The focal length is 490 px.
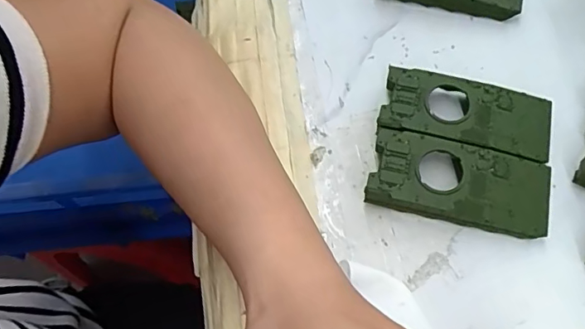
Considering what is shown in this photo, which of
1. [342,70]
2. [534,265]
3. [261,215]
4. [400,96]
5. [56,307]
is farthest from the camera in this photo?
[56,307]

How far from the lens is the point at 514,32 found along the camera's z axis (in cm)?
34.0

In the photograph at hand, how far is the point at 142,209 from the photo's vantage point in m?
0.474

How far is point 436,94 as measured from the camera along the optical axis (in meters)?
0.320

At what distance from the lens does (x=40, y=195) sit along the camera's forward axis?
0.417 m

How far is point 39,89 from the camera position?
0.787ft

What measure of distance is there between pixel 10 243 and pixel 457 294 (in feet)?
1.563

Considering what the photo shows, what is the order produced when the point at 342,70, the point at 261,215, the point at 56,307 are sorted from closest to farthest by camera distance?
the point at 261,215 → the point at 342,70 → the point at 56,307

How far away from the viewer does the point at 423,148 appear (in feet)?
0.940

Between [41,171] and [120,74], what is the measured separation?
0.194 metres

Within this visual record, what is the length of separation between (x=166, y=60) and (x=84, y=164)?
0.191m

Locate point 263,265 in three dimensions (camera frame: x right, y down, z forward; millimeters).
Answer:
(-12, 42, 200)

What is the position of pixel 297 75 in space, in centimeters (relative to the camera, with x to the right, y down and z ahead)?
(0.4, -6.2, 34.0)

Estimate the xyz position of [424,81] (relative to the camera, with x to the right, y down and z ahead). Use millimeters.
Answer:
(84, -53, 306)

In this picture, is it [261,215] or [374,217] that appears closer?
[261,215]

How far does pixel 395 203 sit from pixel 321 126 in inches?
3.04

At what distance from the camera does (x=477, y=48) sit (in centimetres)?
33.7

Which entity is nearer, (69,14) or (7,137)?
(7,137)

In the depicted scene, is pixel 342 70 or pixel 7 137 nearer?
pixel 7 137

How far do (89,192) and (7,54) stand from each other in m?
0.211

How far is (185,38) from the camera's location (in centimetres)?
29.4

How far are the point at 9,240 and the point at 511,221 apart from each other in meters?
0.497

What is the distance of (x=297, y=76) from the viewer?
13.40 inches
